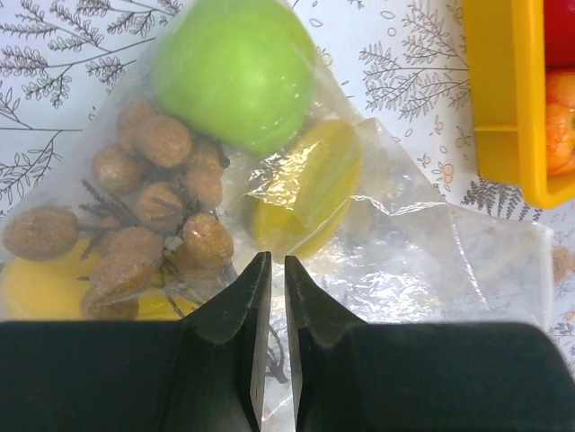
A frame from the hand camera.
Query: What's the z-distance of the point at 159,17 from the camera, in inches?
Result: about 7.8 inches
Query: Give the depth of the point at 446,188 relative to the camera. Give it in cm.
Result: about 29.6 centimetres
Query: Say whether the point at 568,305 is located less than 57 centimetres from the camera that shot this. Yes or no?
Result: yes
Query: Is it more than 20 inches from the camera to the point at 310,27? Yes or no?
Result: no
